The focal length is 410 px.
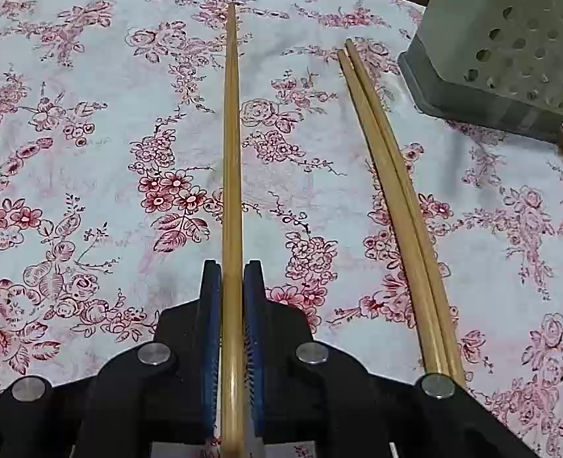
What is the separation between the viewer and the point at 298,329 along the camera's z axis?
3.61 inches

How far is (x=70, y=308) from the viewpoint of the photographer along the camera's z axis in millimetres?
116

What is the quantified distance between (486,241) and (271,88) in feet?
0.426

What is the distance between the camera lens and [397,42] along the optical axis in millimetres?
255

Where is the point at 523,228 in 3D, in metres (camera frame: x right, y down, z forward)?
(0.129, 0.004, 0.188)

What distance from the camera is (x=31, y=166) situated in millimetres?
137

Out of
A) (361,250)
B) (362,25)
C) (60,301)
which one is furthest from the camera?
(362,25)

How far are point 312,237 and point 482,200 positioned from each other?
3.94 inches

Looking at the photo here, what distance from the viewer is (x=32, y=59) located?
0.547 ft

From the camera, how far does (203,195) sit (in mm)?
151

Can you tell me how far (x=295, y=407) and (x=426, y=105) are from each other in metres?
0.196

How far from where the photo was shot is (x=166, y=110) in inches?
6.69

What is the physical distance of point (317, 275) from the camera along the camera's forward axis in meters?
0.146

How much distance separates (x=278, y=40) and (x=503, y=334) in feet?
0.644

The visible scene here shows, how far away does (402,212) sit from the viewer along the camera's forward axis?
0.167 meters

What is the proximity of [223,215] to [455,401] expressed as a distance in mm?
102

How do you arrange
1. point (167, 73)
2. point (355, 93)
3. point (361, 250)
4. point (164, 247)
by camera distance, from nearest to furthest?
point (164, 247) → point (361, 250) → point (167, 73) → point (355, 93)

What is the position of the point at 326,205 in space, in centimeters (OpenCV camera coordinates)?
(1.8, -0.9, 16.4)

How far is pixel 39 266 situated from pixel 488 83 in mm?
238

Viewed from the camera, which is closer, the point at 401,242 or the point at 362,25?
the point at 401,242

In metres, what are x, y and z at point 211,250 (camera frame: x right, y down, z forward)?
(-0.024, 0.008, 0.140)

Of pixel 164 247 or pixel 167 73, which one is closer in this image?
pixel 164 247

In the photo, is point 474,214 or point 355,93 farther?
point 355,93
